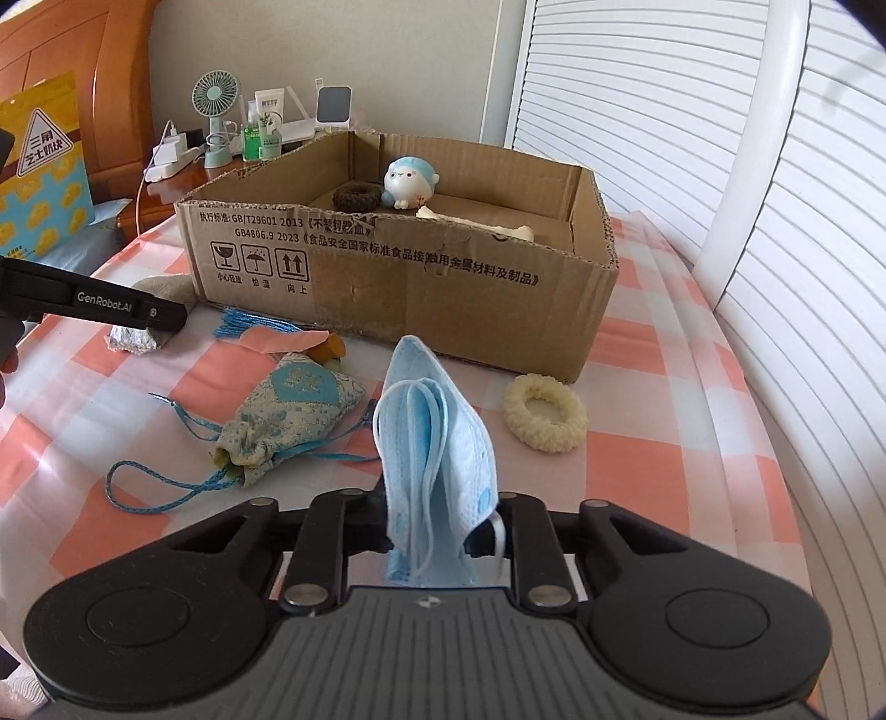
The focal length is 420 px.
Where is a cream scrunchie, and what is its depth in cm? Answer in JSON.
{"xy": [536, 431], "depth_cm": 18.7}
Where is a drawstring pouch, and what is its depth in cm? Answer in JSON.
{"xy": [287, 418], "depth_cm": 16.6}
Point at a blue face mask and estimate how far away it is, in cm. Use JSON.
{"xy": [432, 441], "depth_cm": 11.7}
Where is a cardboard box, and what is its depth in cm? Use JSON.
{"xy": [269, 243], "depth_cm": 20.4}
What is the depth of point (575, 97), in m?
0.59
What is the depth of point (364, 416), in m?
0.20
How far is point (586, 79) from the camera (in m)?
0.54
